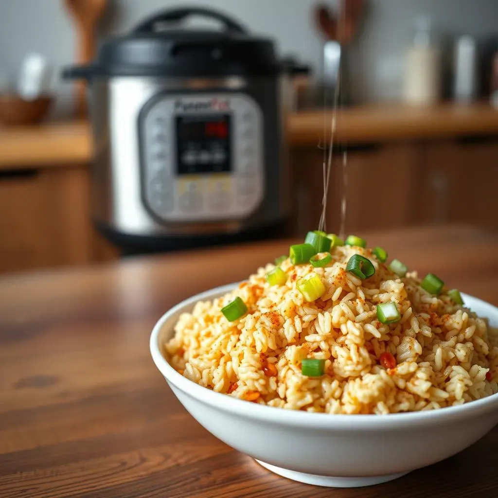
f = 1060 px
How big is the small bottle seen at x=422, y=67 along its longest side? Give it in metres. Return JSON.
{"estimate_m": 0.16}
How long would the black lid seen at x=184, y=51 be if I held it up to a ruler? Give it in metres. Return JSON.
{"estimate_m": 0.25}
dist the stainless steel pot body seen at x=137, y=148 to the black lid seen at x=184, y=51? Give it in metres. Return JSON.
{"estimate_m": 0.14}
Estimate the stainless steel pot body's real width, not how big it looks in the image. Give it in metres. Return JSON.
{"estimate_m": 0.24}
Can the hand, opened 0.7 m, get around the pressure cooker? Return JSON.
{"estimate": true}
